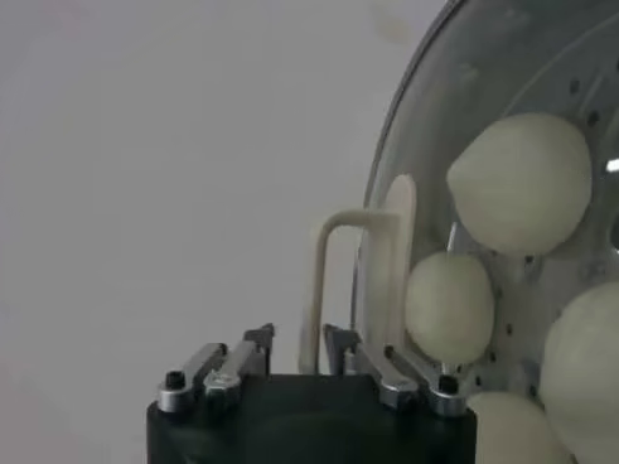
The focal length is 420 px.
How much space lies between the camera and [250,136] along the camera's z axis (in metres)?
0.508

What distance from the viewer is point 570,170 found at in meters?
0.209

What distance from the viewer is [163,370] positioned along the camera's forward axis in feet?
1.603

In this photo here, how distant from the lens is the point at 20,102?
47.8cm

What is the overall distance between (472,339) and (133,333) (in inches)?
15.21

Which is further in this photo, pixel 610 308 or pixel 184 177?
pixel 184 177

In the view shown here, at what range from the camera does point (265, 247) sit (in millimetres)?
509

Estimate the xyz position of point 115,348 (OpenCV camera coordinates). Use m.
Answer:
(-0.234, 0.140, 0.483)

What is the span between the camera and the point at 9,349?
46.7 centimetres

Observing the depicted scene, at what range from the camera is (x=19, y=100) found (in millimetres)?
478

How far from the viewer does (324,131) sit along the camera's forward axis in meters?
0.515

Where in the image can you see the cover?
(363, 284)

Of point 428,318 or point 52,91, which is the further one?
point 52,91

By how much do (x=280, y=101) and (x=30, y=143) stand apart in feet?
1.006

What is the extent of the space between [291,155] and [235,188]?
81 millimetres

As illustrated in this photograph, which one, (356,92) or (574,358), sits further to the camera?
(356,92)

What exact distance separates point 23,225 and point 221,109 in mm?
277

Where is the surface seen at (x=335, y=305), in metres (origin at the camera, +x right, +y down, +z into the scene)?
(0.032, 0.092, 0.522)
